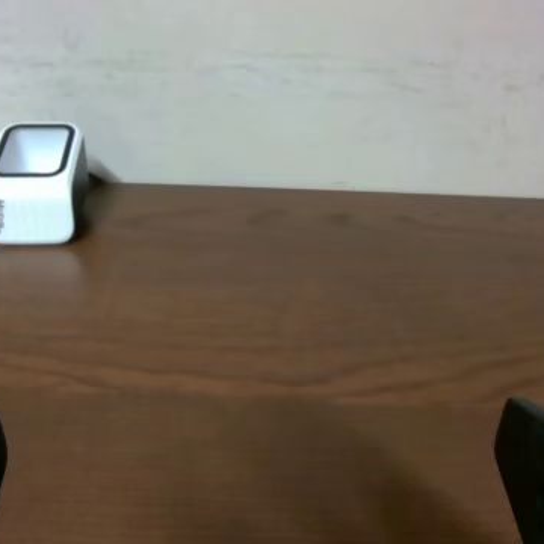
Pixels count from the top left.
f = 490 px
[request] Where does the white barcode scanner sit laterally compared with the fingertips? Give it in inches. A rough figure will do. Return JSON. Count left as positive.
[reply] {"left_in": 8}
[request] In the approach direction, what's the distance between the fingertips and the white barcode scanner? Give it in inches. A rough figure will do. Return JSON.
[reply] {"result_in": 15}
